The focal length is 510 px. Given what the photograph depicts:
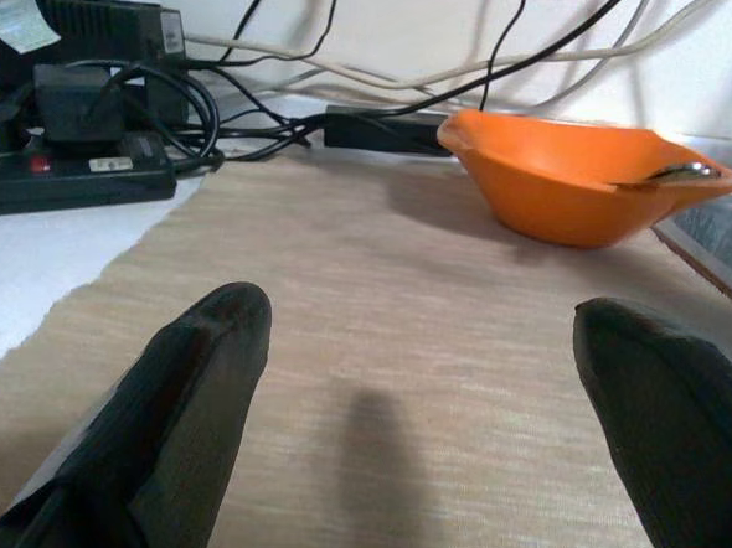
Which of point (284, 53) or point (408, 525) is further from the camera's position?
point (284, 53)

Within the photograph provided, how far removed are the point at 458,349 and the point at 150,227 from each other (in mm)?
196

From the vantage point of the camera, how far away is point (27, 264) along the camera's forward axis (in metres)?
0.25

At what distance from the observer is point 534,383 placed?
185 mm

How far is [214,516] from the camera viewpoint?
7.8 centimetres

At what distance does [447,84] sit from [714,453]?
1.649 feet

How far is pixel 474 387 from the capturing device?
0.18m

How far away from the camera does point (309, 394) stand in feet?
0.56

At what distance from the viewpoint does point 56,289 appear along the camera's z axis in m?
0.23

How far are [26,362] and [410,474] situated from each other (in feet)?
0.46

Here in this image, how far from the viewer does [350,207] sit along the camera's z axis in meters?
0.34

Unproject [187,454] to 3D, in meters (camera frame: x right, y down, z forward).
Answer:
(-0.023, 0.024, 0.067)

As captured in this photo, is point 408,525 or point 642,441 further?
point 408,525

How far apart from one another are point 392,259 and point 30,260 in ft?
0.59

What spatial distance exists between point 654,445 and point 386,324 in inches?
5.68

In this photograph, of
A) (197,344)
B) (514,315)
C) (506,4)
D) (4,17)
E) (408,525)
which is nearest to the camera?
(197,344)

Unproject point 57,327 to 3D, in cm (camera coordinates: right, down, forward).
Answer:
(-12.0, 2.1, 19.9)

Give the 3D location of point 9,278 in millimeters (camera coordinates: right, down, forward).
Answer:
(-162, 2, 233)

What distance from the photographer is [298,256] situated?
0.880ft

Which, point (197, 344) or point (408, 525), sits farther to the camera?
point (408, 525)

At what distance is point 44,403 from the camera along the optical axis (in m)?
0.16

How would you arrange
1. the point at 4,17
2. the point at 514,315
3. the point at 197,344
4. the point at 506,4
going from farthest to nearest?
the point at 506,4 → the point at 4,17 → the point at 514,315 → the point at 197,344

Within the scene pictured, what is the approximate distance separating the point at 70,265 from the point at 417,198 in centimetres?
22.3
